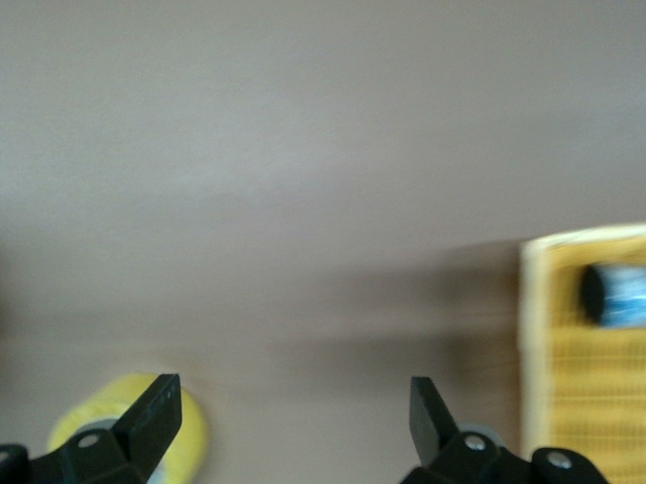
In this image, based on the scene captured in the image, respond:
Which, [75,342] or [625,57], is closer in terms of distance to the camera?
[625,57]

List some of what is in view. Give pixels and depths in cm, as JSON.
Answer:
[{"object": "tape", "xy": [197, 429], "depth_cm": 32.8}]

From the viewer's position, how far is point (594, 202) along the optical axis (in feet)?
1.002

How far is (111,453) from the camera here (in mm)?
101

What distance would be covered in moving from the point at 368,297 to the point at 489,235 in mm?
110

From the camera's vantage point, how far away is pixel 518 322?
1.030 ft

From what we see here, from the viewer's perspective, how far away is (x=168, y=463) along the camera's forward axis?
0.911ft

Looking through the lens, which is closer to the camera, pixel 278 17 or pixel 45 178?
pixel 278 17

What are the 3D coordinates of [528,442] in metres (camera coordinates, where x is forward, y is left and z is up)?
(0.319, -0.167, -0.164)

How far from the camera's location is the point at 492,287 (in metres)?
0.315

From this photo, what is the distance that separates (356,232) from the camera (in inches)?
12.79

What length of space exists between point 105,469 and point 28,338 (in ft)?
1.130

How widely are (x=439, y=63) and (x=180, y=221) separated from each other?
252mm

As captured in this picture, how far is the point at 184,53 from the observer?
32.6cm

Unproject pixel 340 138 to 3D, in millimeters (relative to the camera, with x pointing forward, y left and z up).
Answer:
(321, -12, 86)

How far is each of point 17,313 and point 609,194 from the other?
519mm

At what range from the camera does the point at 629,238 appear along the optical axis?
25.8cm
